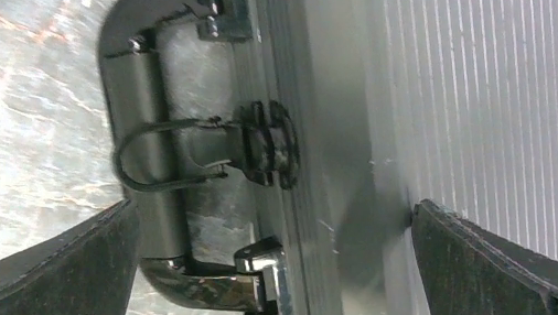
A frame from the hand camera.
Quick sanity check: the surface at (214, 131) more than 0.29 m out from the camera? No
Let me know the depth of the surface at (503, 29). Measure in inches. Approximately 6.6 in
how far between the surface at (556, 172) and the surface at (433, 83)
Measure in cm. Approximately 7.0 cm
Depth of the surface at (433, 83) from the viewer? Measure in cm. Approximately 15.6 cm
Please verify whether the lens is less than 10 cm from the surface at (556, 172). No
